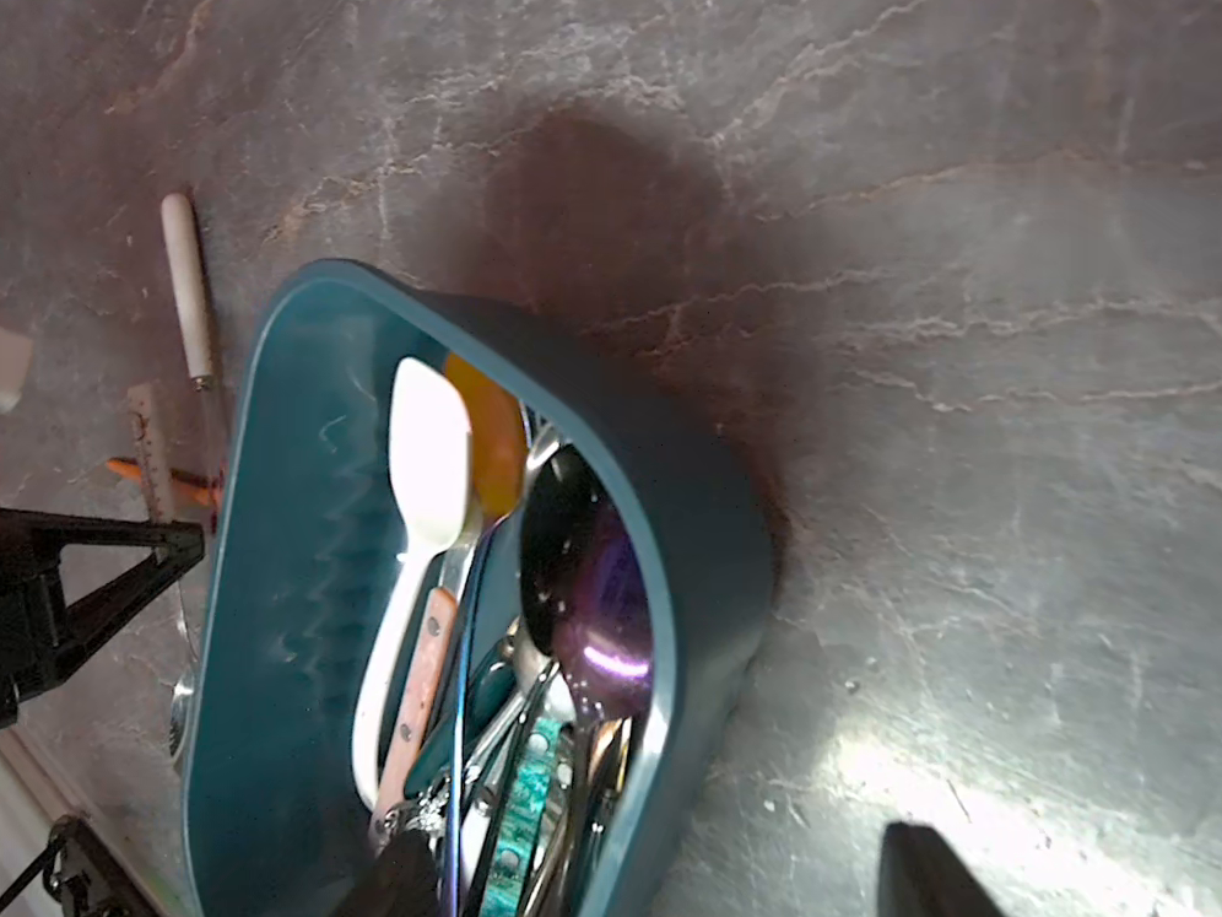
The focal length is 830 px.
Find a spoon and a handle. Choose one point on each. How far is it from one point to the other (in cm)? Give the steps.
Spoon: pixel (430, 408), depth ≈ 25.6 cm
Handle: pixel (184, 259), depth ≈ 38.0 cm
Offset across the image ≈ 16.0 cm
Depth offset = 38.0 - 25.6 = 12.4 cm
Straight-line distance = √(offset across the image² + depth offset²) = √(16.0² + 12.4²) = 20.2 cm
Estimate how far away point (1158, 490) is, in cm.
16.5
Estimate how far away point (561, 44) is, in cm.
24.7
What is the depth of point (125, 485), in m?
0.462
